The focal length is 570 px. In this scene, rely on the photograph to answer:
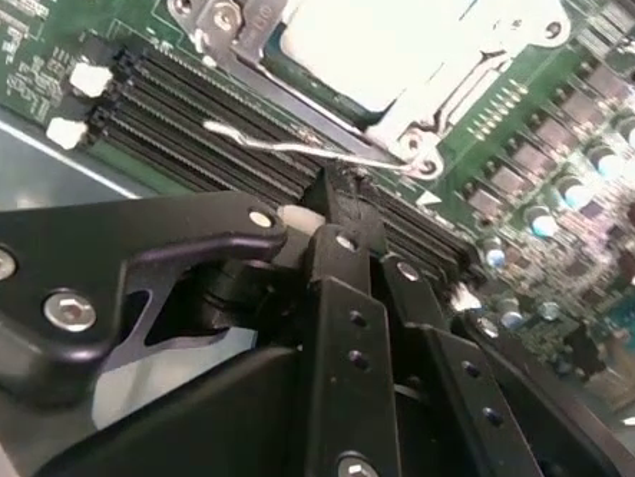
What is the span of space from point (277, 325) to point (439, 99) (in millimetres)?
99

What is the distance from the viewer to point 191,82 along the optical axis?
176 mm

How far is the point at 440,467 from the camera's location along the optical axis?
8.0 cm

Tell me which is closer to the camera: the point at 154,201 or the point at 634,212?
the point at 154,201

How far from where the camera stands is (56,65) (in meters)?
0.177

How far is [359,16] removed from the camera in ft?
0.523

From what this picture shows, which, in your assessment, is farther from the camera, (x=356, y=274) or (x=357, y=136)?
(x=357, y=136)

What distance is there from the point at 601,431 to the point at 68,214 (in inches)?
3.75

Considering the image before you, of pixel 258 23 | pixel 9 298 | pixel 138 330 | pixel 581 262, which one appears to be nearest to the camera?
pixel 9 298

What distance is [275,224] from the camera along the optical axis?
11.2 centimetres

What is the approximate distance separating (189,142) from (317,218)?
2.97 inches

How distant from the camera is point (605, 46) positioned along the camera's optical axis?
0.171 meters

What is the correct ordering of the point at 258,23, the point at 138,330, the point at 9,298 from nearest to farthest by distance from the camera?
the point at 9,298
the point at 138,330
the point at 258,23

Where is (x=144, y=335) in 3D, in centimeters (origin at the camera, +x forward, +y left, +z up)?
(9.4, 2.9, -1.6)

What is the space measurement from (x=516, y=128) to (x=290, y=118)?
7.4 centimetres

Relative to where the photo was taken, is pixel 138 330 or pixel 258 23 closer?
pixel 138 330

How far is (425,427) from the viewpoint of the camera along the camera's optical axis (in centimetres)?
8.6

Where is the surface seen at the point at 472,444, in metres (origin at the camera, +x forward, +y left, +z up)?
(0.077, -0.021, -0.028)

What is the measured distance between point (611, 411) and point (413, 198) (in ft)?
0.379

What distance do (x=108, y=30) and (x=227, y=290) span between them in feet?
0.354

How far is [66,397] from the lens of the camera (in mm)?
68

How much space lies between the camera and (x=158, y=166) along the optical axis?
0.194m

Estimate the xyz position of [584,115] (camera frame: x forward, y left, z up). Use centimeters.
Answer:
(17.7, -8.2, 3.8)
